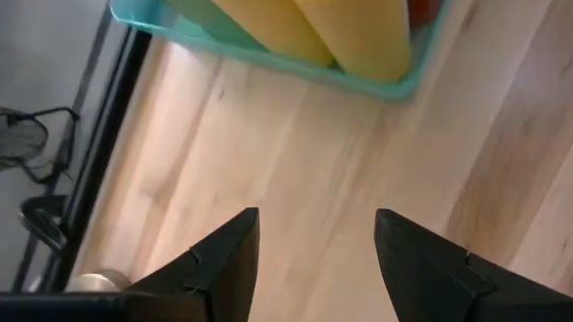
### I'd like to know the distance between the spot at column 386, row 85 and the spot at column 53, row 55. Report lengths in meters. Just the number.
2.035

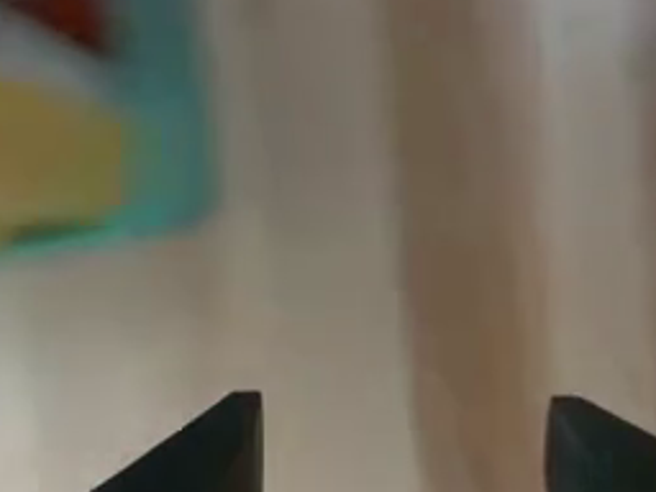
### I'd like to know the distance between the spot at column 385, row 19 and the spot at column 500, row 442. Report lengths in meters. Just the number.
0.134

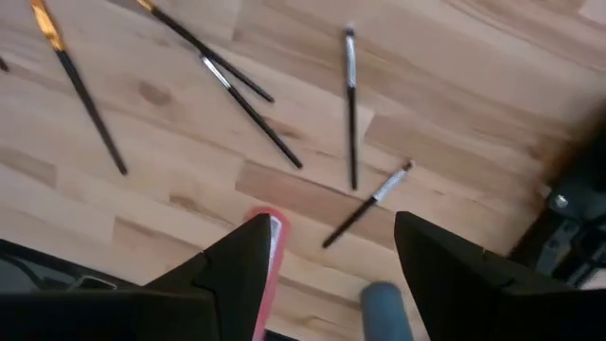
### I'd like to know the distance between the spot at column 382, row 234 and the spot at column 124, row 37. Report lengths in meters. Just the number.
0.320

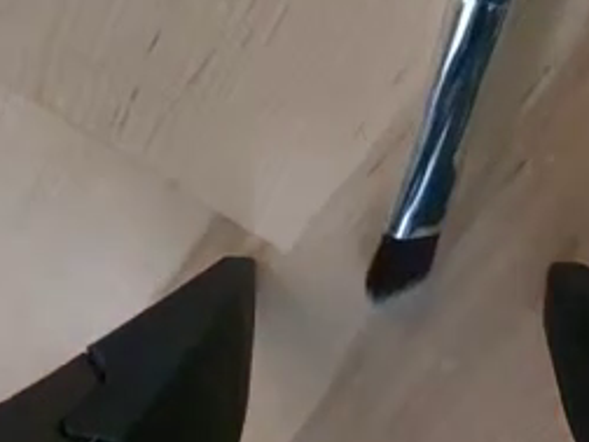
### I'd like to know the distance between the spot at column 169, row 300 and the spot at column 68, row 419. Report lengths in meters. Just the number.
0.027

